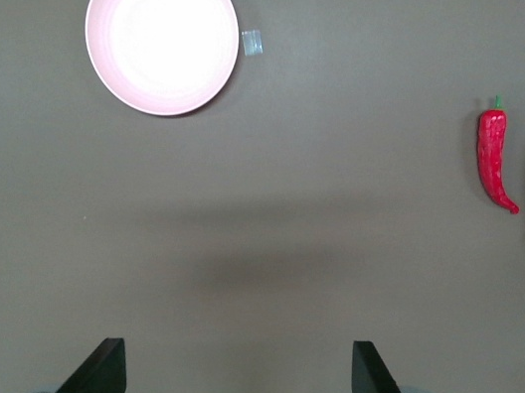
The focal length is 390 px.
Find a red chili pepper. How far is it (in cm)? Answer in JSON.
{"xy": [492, 126], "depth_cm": 51.9}
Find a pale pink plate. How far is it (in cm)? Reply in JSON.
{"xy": [163, 34], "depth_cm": 50.9}
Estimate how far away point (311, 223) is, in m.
0.572
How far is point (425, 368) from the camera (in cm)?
62.0
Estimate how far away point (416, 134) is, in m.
0.544
